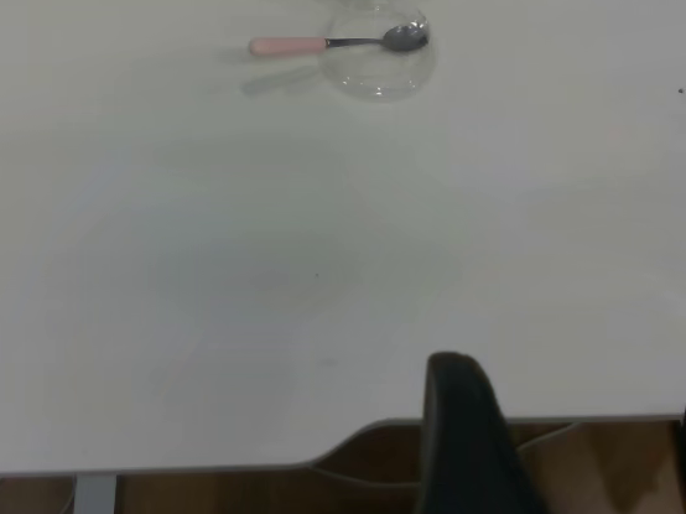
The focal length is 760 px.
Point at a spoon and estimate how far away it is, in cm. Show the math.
Position in the image: (409, 37)
Edge pixels: (252, 53), (429, 34)
Size in pixels = sqrt((429 - 252)^2 + (53 - 34)^2) = 178 px
Physical size ≈ 13.6 cm
Distance from the camera = focal length * physical size / size in pixels = 760 * 13.6 / 178 = 58.1 cm
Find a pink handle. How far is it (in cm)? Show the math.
Position in the image: (263, 47)
Edge pixels: (249, 46), (326, 46)
Size in pixels = 326 - 249 = 77 px
Physical size ≈ 5.8 cm
Distance from the camera = focal length * physical size / size in pixels = 760 * 5.8 / 77 = 57.2 cm
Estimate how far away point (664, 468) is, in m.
1.21
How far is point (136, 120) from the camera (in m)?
0.55
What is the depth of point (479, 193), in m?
0.53
